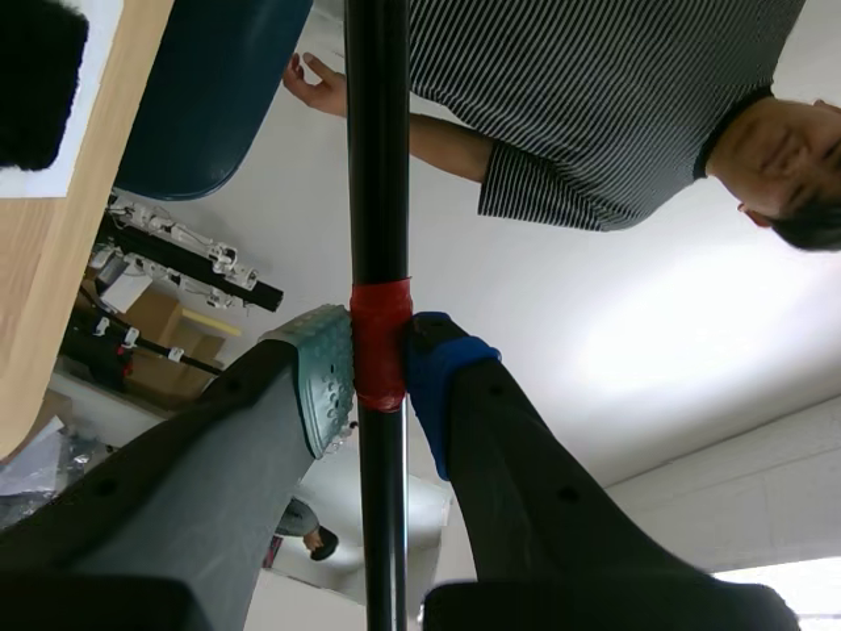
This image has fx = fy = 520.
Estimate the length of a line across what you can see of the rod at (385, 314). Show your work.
Actual size ≈ 1.4 cm
Endpoints: (351, 315), (410, 314)
Size in the image = √((410 − 351)² + (315 − 314)²) = 59 px
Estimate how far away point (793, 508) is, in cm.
170.5
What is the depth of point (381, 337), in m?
0.119
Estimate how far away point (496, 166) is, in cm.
81.3
